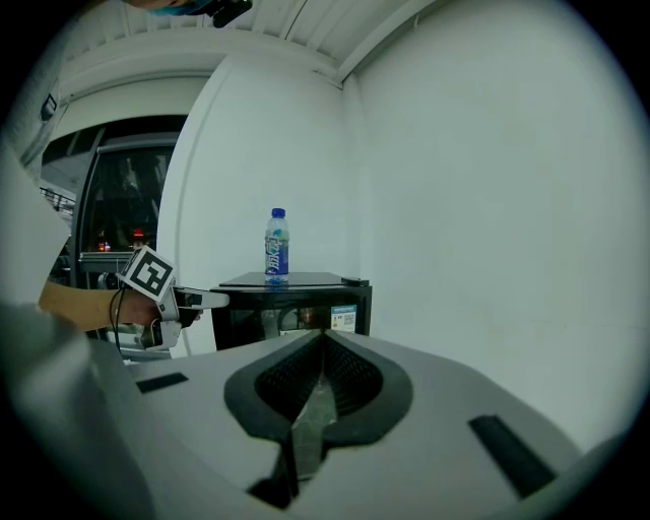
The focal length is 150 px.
Tell which is farther away: point <186, 219> or point <377, 267>.
Answer:
It's point <377, 267>.
Which of point <325, 142> and point <288, 136> is the camera farther from?
Answer:
Point <325, 142>, I'd say.
distance camera point <368, 167>
Answer:
It's roughly 863 millimetres from the lens.
Can you tell how far point <322, 153> is from the camera?
Answer:
Estimated at 865 millimetres.
How far away from the viewer does point <370, 225> sit?
Answer:
Its depth is about 866 millimetres.
